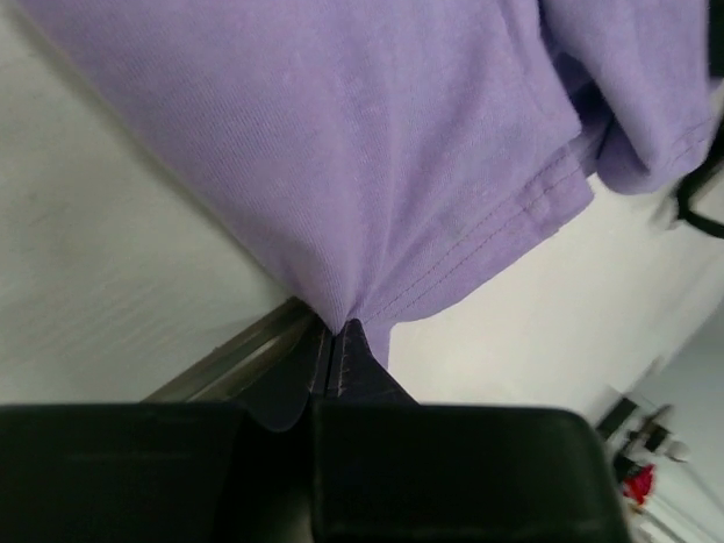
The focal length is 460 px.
Operator: How far does the point at (126, 141) lie from the point of view of this shot?
a. 9.4 cm b. 19.4 cm c. 39.9 cm d. 82.2 cm
Robot: a.
Operator: Give me the range from the camera to the point at (653, 223).
a. 16.4 cm b. 34.5 cm c. 72.6 cm d. 153.0 cm
Robot: b.
Operator: Note to self: check how much farther the point at (219, 333) is from the camera than the point at (36, 109).
a. 2.8 cm b. 5.3 cm c. 0.8 cm d. 1.5 cm
Robot: b.
Operator: is the point at (317, 341) behind the point at (651, 38) depth-wise
a. Yes b. No
Robot: b.
Operator: From the camera, how far is the point at (635, 188)?
a. 41.5 cm b. 20.7 cm c. 5.1 cm d. 10.3 cm
Robot: b.
Operator: I'd like to know the distance between the point at (653, 223) and the point at (651, 38).
a. 39.6 cm b. 22.0 cm
Robot: b.
